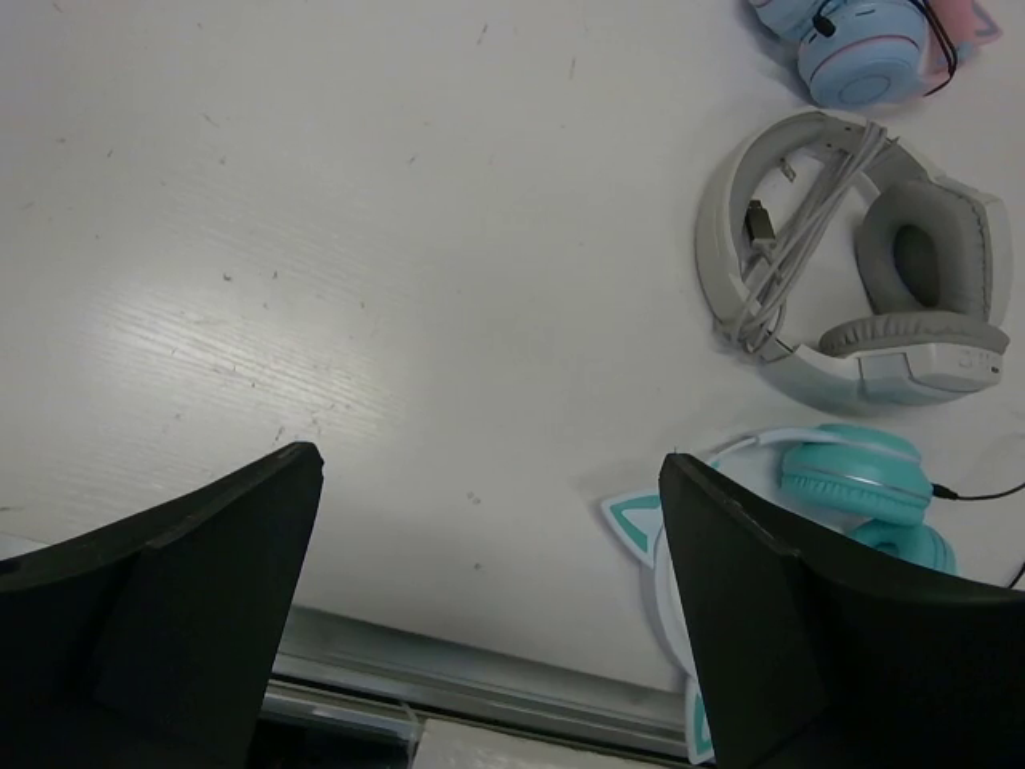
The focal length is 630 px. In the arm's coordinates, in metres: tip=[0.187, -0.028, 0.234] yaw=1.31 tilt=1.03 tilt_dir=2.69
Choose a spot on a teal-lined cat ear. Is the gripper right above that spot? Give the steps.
Teal-lined cat ear: pixel (631, 513)
Where the gripper would land: (386, 463)
Offset right in the image ~ 0.147 m
Offset up in the image ~ -0.029 m
Image right, in the arm's axes = (cos(yaw), sin(yaw)) = (cos(1.31), sin(1.31)) = (0.258, 0.966)
Image up, in the arm's axes = (-sin(yaw), cos(yaw)) = (-0.966, 0.258)
Move = offset right * image right + offset up * image up = 0.147 * (0.258, 0.966) + (-0.029) * (-0.966, 0.258) = (0.066, 0.135) m
Target = tip + move = (0.187, -0.028) + (0.066, 0.135) = (0.253, 0.107) m
Length of the move = sqrt(0.066**2 + 0.135**2) = 0.150 m
Lined up (within 0.02 m)? 0.150 >= 0.02, so no
